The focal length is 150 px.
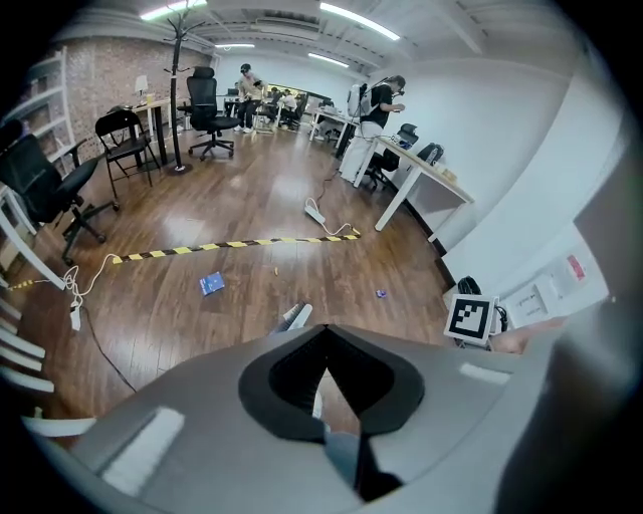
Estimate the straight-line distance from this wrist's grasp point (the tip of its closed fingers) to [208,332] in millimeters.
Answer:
767

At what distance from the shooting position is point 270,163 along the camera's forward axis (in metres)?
1.794

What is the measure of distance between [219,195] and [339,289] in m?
1.262

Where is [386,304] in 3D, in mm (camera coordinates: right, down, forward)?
(435, 358, 957)

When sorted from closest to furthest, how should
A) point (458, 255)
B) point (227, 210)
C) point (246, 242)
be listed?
point (246, 242) → point (227, 210) → point (458, 255)

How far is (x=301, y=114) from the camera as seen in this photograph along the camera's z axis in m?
3.906

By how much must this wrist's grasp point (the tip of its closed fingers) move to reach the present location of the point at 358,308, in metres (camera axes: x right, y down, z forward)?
(0.210, 0.293, 0.770)

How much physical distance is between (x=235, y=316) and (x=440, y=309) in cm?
153.2

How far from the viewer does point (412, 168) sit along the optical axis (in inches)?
81.33

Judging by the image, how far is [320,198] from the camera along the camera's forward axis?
5.104ft

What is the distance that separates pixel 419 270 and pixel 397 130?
2846 mm

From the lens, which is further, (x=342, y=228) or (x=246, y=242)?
(x=342, y=228)

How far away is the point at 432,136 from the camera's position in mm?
1657

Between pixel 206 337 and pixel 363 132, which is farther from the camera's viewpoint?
pixel 363 132

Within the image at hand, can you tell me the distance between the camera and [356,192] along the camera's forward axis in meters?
1.943

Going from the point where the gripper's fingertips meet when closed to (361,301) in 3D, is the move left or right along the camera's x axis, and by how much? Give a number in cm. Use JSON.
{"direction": "right", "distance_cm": 23.7}

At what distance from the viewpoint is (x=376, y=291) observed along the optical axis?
100.3 centimetres

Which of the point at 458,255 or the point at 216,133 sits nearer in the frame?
the point at 458,255

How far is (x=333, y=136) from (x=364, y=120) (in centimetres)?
281.3

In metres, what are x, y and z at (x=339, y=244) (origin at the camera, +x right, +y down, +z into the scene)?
(0.130, -0.063, 1.184)

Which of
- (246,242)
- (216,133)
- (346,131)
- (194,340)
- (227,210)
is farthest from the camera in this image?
(346,131)

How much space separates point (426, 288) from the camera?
1.191 metres

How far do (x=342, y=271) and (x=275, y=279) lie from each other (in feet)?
1.452

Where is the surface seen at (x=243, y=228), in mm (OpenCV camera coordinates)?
(-559, -170, 995)

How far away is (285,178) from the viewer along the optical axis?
5.323ft

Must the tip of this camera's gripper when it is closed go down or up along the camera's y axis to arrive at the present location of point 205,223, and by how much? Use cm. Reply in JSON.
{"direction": "up", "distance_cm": 26.0}

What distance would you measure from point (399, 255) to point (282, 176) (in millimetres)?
1541
